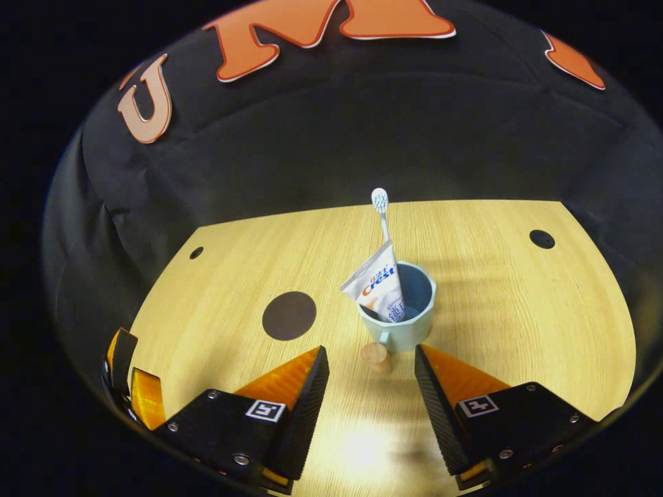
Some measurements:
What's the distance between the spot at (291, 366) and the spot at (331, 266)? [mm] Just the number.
267

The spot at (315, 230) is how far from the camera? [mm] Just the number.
468

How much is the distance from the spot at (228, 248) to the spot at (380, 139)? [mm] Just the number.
451

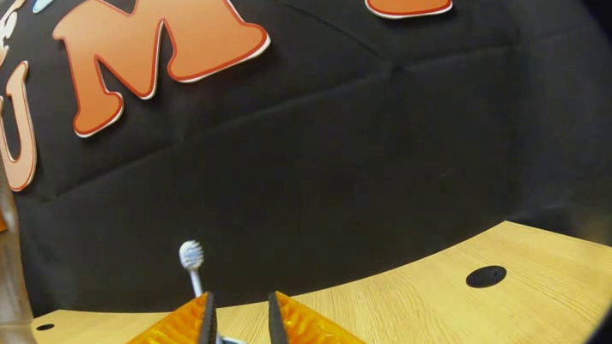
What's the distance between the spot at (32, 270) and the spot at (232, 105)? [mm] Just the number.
785

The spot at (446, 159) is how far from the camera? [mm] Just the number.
366

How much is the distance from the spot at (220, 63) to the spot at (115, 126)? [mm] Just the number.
209

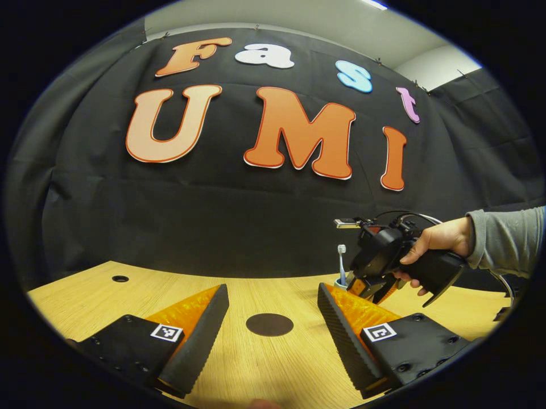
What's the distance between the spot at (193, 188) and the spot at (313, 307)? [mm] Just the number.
517

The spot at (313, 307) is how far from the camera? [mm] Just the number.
426

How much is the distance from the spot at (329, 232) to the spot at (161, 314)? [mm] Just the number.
609

